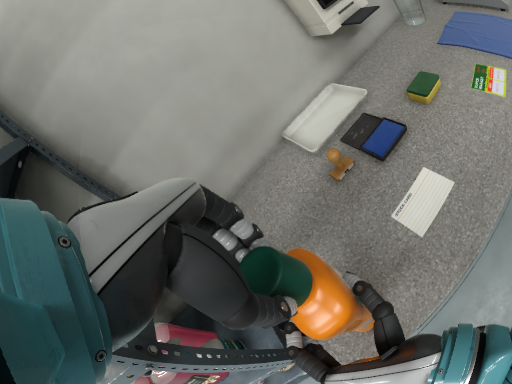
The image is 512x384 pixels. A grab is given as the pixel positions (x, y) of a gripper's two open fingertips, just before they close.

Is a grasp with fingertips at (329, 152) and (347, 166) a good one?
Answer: Yes

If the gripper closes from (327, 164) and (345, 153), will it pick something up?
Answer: Yes

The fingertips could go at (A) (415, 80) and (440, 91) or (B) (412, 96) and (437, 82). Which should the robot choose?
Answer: A

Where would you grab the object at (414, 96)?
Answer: [[405, 94], [431, 105]]

